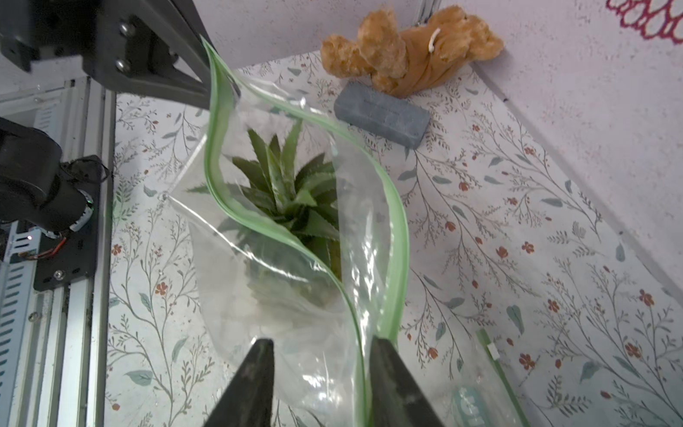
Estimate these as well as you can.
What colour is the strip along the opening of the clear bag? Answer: Light green
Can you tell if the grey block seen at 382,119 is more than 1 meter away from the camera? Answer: No
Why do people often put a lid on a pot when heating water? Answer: A lid keeps heat and steam in, so the water boils sooner.
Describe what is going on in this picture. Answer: A clear plastic bag is being held open above a surface with a floral pattern, and a spiky green plant-like object can be seen through it. Dark robot parts are at the left, and a dark gripper reaches in from the bottom edge. A fuzzy brown toy and a grey block lie further back.
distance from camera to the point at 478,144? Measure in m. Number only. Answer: 0.525
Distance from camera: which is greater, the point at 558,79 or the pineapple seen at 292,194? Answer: point at 558,79
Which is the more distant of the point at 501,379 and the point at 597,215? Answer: point at 597,215
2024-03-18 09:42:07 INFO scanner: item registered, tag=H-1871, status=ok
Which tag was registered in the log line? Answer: The registered tag is H-1871.
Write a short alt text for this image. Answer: A robot workspace with an open clear bag, a leafy green object, a plush toy and a grey block on a floral surface.
